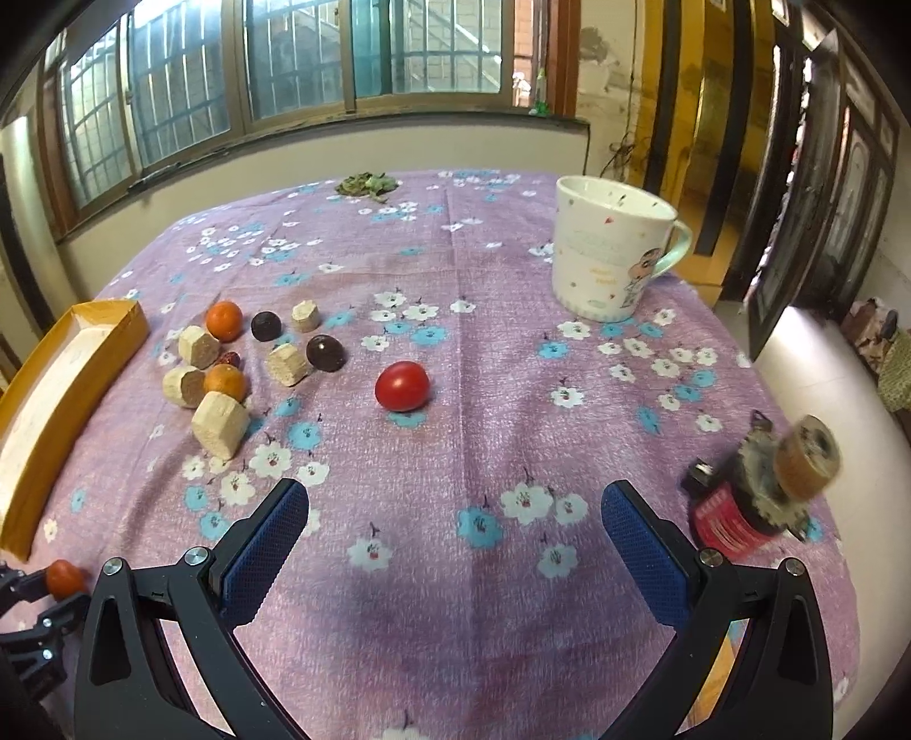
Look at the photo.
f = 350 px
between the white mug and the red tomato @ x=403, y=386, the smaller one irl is the red tomato.
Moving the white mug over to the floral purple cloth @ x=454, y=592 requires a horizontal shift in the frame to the left.
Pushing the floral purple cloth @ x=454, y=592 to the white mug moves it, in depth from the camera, farther
